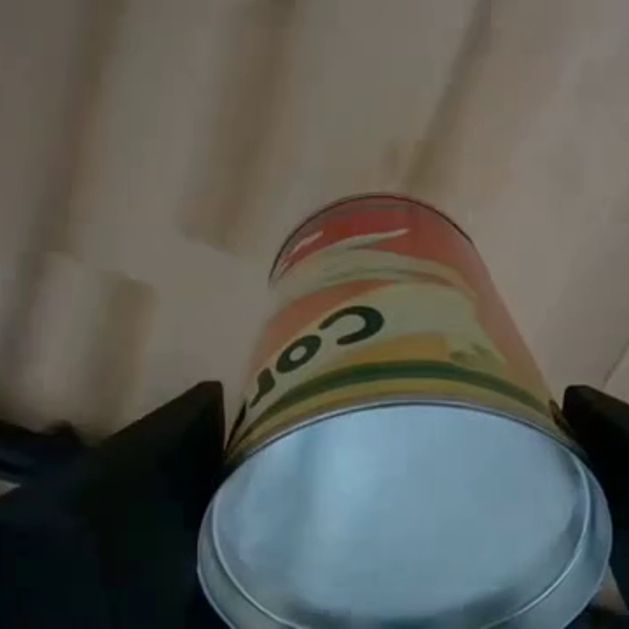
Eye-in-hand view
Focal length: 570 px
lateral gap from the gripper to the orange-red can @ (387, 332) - 0.5 cm left
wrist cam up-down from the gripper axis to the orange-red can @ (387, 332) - 2.1 cm up
